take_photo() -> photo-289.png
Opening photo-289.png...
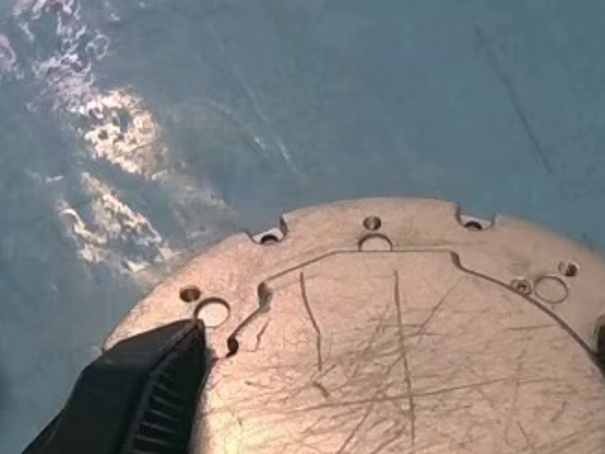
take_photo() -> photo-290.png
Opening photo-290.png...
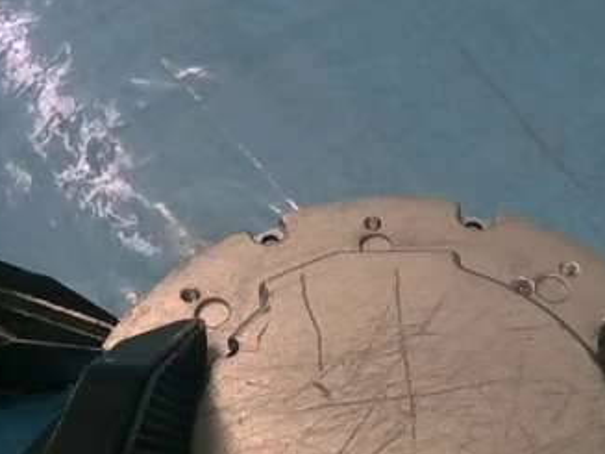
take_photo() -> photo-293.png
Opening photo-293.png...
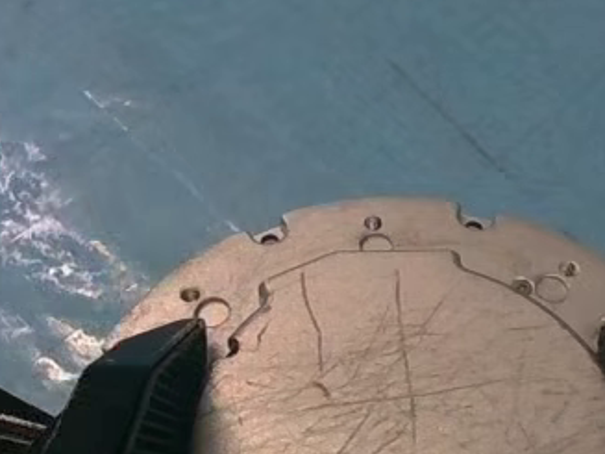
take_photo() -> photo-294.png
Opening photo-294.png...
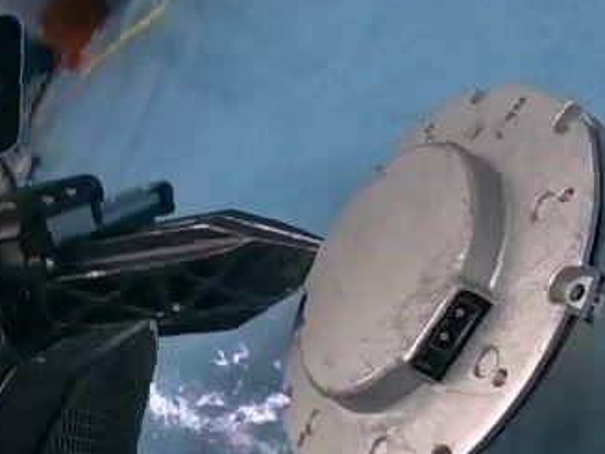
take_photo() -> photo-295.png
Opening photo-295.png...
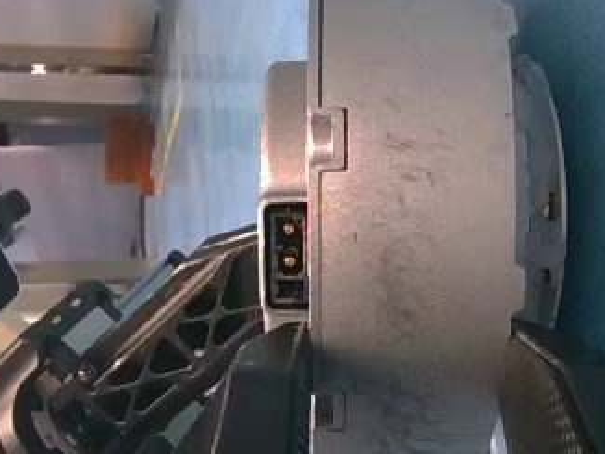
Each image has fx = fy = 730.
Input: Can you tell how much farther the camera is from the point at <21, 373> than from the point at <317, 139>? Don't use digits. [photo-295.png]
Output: Ten centimetres.
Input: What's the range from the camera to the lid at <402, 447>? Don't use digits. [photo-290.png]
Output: Nine centimetres.
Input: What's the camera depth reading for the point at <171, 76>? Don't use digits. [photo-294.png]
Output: Fifty-seven centimetres.
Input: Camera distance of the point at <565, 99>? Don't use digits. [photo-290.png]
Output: Eighteen centimetres.
